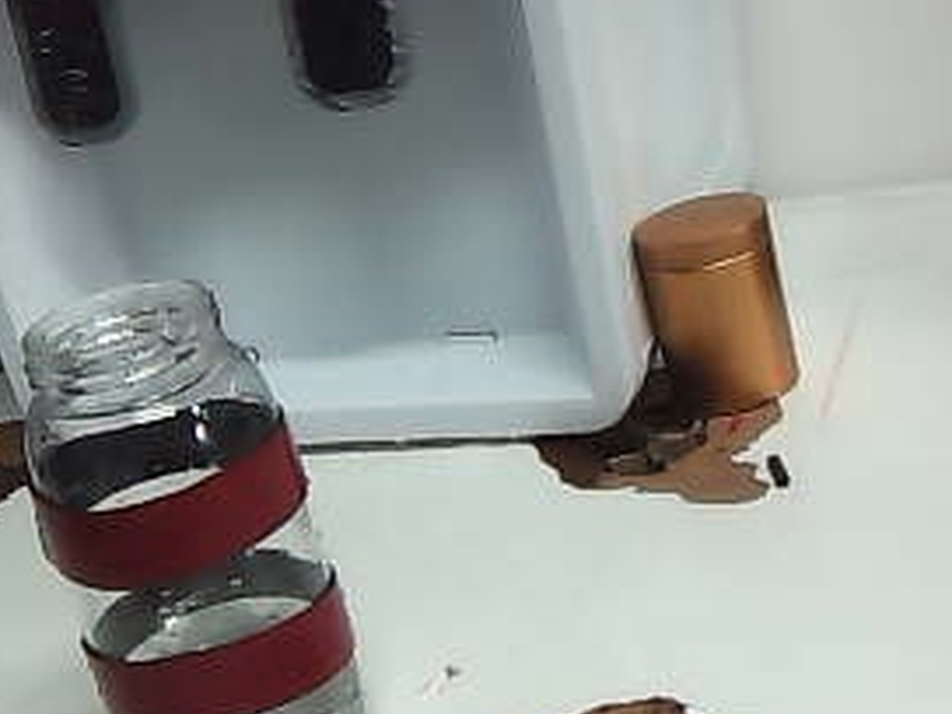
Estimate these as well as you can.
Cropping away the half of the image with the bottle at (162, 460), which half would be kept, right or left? right
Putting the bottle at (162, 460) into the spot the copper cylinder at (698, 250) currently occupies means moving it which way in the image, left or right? right
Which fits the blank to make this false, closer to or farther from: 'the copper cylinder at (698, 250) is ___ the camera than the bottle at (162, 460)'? closer to
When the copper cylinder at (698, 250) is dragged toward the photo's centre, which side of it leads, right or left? left
